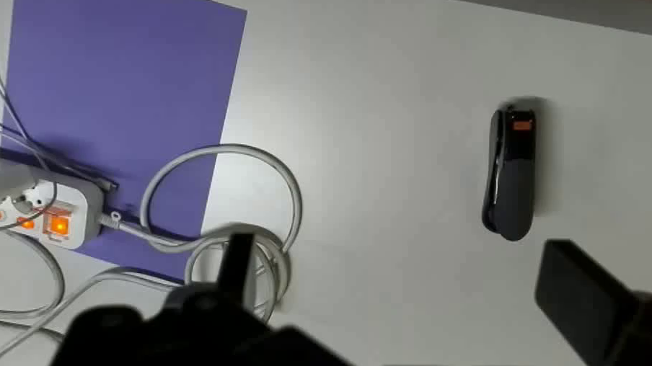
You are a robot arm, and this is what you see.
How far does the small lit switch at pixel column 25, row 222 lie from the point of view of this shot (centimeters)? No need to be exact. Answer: 60 cm
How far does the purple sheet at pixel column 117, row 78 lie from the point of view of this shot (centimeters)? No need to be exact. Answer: 58 cm
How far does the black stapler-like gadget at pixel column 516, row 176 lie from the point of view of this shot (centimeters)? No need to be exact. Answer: 51 cm
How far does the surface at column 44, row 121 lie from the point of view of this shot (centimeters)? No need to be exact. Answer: 60 cm
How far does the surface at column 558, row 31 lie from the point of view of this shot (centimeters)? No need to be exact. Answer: 53 cm
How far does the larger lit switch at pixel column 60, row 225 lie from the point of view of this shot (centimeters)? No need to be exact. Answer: 59 cm
